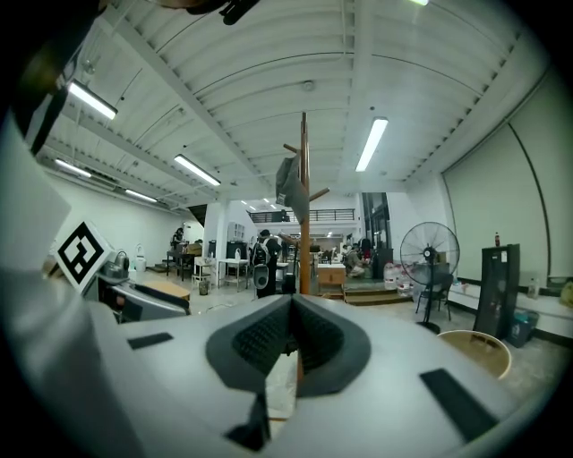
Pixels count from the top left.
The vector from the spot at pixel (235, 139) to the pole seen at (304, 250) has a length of 2.38 metres.
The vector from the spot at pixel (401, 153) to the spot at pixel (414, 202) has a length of 1.50 metres.
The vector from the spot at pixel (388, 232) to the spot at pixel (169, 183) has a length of 7.77 metres.
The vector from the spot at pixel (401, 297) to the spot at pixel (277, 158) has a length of 3.86 metres.
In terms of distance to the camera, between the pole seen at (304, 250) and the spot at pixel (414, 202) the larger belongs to the spot at pixel (414, 202).
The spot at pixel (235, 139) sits 1.93 metres from the camera.
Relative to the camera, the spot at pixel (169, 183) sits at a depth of 3.12 metres.
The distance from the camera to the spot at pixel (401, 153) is 2.02 metres.
